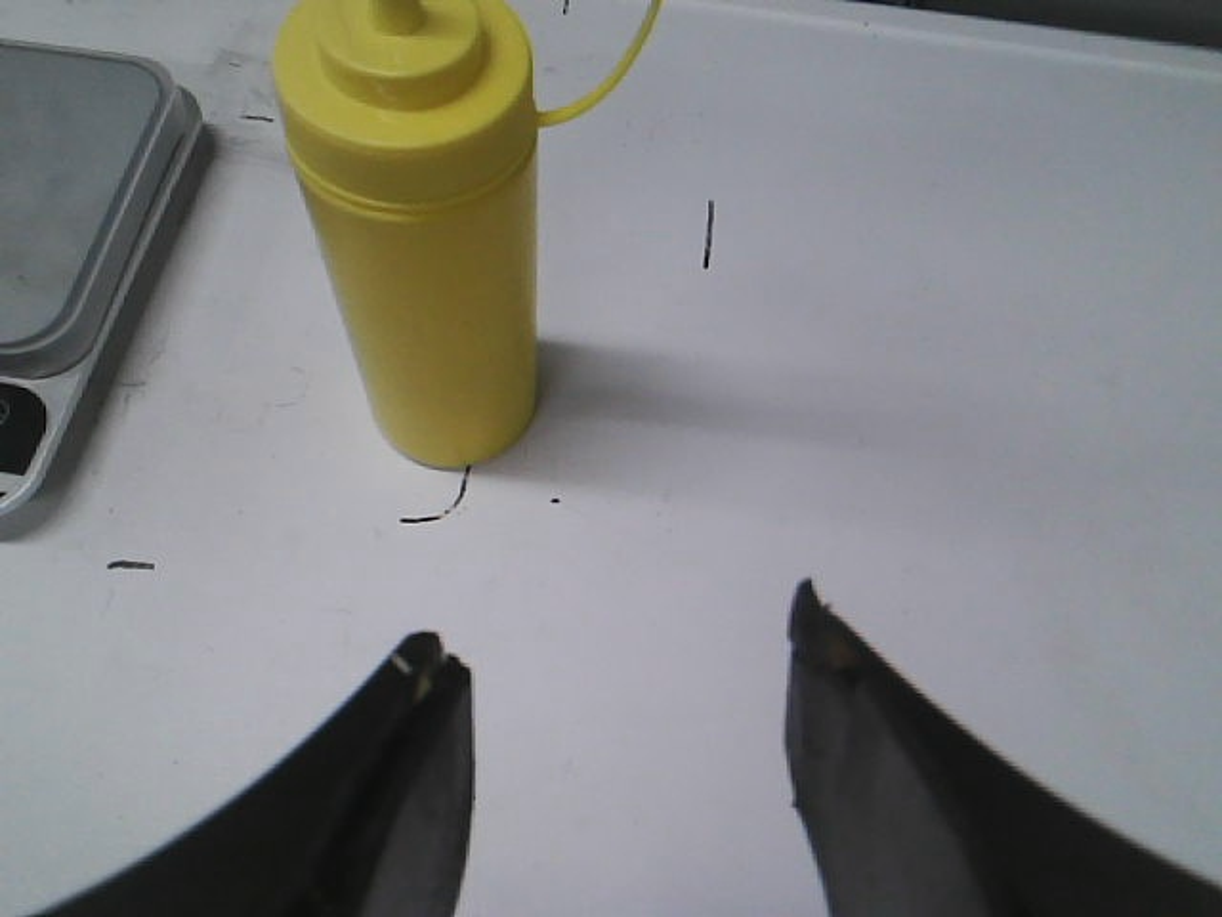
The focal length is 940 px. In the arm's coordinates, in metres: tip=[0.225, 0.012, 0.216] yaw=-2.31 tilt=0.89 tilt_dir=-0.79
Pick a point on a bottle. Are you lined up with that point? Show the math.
Bottle: at (413, 123)
Spot straight below the gripper: (597, 872)
Error right in the picture ≈ -0.043 m
Error up in the picture ≈ 0.138 m
Picture right, in the arm's axes = (cos(yaw), sin(yaw)) = (cos(-2.31), sin(-2.31)) = (-0.674, -0.739)
Picture up, in the arm's axes = (-sin(yaw), cos(yaw)) = (0.739, -0.674)
Move = error right × picture right + error up × picture up = -0.043 × (-0.674, -0.739) + 0.138 × (0.739, -0.674) = (0.131, -0.061) m
New position = tip + move = (0.225, 0.012) + (0.131, -0.061) = (0.356, -0.049) m
Distance to move = √(0.131² + (-0.061)²) = 0.145 m
Lined up (within 0.02 m)? 0.145 ≥ 0.02, so no
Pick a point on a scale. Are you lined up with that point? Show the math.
Scale: at (100, 134)
Spot straight below the gripper: (597, 872)
Error right in the picture ≈ -0.191 m
Error up in the picture ≈ 0.258 m
Picture right, in the arm's axes = (cos(yaw), sin(yaw)) = (cos(-2.31), sin(-2.31)) = (-0.674, -0.739)
Picture up, in the arm's axes = (-sin(yaw), cos(yaw)) = (0.739, -0.674)
Move = error right × picture right + error up × picture up = -0.191 × (-0.674, -0.739) + 0.258 × (0.739, -0.674) = (0.319, -0.033) m
New position = tip + move = (0.225, 0.012) + (0.319, -0.033) = (0.544, -0.021) m
Distance to move = √(0.319² + (-0.033)²) = 0.321 m
Lined up (within 0.02 m)? 0.321 ≥ 0.02, so no
